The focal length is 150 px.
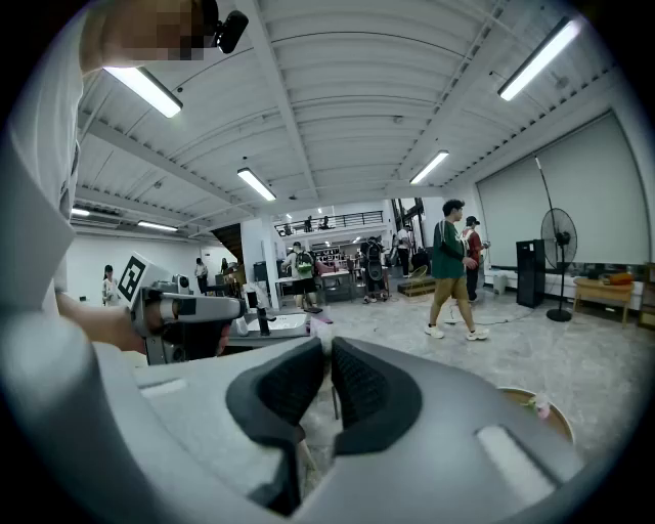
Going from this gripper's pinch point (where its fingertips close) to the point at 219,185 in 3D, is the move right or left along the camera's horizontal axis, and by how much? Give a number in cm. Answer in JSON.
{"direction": "left", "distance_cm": 216.4}

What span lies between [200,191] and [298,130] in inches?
92.46

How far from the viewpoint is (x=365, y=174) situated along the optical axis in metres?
3.122

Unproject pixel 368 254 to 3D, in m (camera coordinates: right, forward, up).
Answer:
(0.906, 3.494, 0.157)

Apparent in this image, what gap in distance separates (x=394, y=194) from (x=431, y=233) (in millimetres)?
2252

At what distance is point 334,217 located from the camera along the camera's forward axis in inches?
203.24

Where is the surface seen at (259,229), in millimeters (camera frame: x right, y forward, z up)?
(-2184, 4496, 975)

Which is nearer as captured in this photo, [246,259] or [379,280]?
[379,280]

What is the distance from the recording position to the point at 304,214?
17.481ft

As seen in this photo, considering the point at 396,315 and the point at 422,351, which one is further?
the point at 396,315

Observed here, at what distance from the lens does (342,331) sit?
7.633ft

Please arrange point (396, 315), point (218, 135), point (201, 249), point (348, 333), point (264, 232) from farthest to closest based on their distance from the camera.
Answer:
point (201, 249) → point (264, 232) → point (396, 315) → point (348, 333) → point (218, 135)

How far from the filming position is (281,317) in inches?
43.62

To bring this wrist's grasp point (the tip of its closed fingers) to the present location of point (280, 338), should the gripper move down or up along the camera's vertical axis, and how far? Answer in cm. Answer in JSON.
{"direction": "down", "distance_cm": 39.3}

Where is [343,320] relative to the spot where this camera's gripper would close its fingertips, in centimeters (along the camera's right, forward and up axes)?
(25.8, 262.4, -105.1)

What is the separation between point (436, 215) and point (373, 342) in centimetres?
476.7

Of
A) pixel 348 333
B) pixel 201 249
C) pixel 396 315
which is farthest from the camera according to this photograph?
pixel 201 249

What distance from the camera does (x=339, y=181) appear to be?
132.37 inches

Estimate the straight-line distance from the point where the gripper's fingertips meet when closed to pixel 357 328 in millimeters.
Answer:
2500

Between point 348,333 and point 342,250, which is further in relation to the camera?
point 342,250

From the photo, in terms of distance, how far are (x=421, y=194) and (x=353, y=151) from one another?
280.8 centimetres

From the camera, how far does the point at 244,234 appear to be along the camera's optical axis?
413.5 centimetres

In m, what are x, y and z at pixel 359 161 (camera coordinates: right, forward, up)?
(0.569, 2.600, 1.898)

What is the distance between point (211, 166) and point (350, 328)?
11.398ft

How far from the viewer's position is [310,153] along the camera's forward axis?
7.240 feet

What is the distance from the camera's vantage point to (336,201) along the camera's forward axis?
400.4 cm

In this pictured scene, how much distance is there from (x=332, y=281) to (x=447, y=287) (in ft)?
9.874
